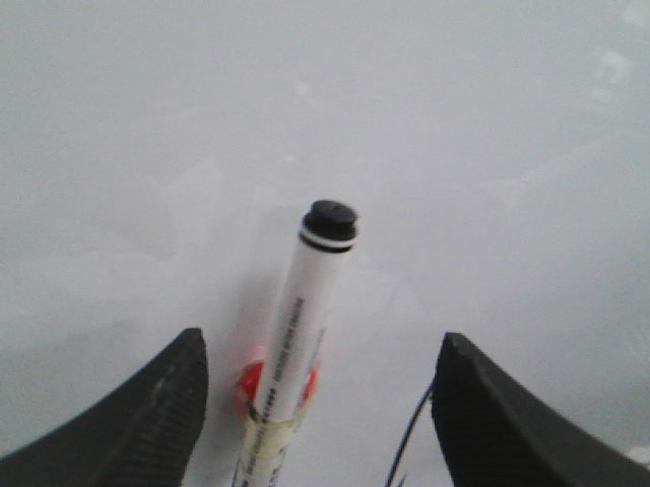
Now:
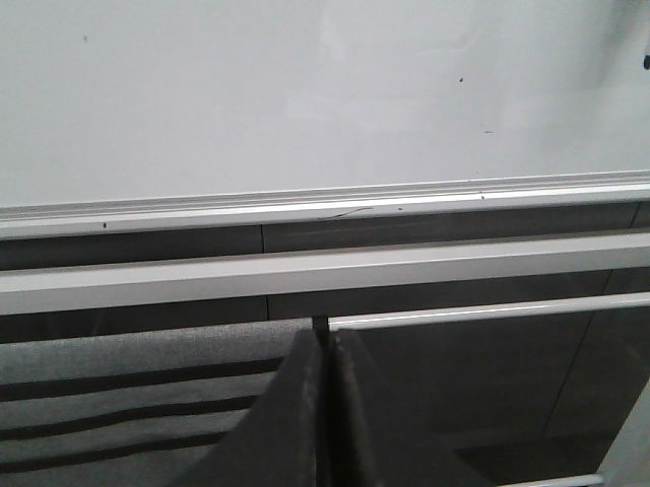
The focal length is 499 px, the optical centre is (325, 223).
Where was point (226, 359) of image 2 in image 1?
out of view
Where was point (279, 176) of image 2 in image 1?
out of view
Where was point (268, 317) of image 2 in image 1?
out of view
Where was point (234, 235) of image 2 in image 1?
out of view
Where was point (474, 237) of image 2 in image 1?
out of view
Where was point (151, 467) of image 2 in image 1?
out of view
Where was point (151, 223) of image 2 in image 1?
out of view
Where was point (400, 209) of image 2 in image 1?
out of view
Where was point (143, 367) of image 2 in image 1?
out of view
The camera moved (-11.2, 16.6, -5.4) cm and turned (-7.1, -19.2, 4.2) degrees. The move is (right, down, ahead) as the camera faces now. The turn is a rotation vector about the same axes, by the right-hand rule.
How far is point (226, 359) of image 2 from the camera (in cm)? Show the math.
In image 1: out of view, so can't triangulate
Estimated depth ≈ 34.6 cm
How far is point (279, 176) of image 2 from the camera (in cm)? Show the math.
In image 1: out of view, so can't triangulate
Estimated depth ≈ 27.5 cm
